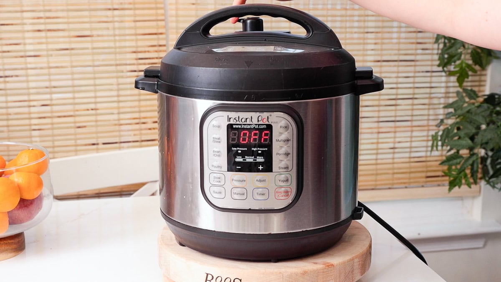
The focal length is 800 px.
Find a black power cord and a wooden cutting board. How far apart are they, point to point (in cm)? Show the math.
Black power cord: pixel (393, 232), depth ≈ 115.0 cm
Wooden cutting board: pixel (290, 271), depth ≈ 98.7 cm
Difference in the image plane ≈ 15.9 cm
Depth difference = 115.0 - 98.7 = 16.3 cm
Distance = √(difference in the image plane² + depth difference²) = √(15.9² + 16.3²) = 22.8 cm
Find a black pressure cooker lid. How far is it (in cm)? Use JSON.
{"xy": [258, 60], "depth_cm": 95.5}
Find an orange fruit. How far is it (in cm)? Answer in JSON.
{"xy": [27, 184], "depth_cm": 112.8}
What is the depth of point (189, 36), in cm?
105.6
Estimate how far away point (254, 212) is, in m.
0.97
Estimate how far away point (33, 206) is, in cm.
114.7
